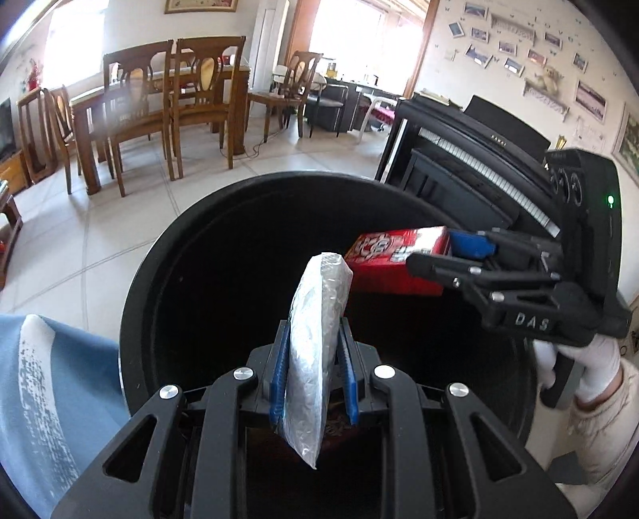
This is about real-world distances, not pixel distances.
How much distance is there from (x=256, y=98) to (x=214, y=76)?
0.96 m

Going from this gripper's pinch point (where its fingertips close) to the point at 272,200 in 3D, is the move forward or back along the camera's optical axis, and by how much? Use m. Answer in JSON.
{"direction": "forward", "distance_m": 0.075}

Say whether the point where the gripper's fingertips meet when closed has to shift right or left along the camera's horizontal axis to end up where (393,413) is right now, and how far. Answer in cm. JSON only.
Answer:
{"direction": "right", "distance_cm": 2.3}

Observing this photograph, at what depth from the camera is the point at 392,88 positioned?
310.5 cm

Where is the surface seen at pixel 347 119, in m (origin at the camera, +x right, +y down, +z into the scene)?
(0.440, -1.913, 2.746)

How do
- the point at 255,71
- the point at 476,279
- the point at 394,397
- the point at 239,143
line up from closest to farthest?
the point at 394,397 → the point at 476,279 → the point at 239,143 → the point at 255,71

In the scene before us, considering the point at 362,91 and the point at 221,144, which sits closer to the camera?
the point at 221,144

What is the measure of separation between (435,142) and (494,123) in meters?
0.53

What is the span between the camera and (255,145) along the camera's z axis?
209.6 cm

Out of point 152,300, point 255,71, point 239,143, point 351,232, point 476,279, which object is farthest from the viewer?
point 255,71

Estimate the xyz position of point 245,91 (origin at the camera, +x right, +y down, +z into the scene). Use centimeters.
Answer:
(-54.1, -140.4, 154.1)

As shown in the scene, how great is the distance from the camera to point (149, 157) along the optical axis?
1684 mm

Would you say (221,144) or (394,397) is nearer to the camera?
(394,397)

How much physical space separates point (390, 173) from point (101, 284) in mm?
2057

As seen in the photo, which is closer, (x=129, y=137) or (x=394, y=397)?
(x=394, y=397)

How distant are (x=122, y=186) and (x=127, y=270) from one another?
78.6 centimetres

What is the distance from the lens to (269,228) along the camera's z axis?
214mm

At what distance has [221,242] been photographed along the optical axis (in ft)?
0.57

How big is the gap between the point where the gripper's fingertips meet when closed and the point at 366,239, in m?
0.15

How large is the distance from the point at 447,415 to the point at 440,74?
89.36 inches

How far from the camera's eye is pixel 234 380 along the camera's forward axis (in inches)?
2.91

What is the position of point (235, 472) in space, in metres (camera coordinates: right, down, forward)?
(-0.018, 0.046, 0.040)

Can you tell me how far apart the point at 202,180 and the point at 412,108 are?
1529 millimetres

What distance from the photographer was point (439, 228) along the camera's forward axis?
8.00 inches

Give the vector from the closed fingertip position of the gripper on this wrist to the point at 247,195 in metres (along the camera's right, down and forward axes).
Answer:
(-0.051, -0.092, 0.053)

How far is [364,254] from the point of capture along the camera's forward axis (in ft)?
0.78

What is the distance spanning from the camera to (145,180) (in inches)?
56.84
